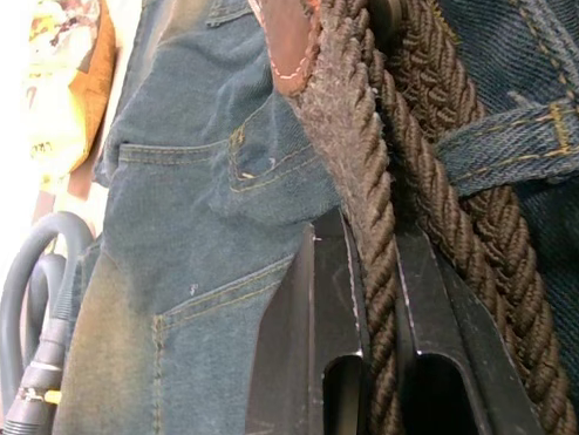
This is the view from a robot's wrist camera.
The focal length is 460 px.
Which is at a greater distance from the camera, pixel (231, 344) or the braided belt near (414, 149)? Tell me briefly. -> I think pixel (231, 344).
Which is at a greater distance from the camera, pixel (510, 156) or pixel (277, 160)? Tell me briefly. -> I think pixel (277, 160).
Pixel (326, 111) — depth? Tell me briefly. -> 7.9 cm or so.
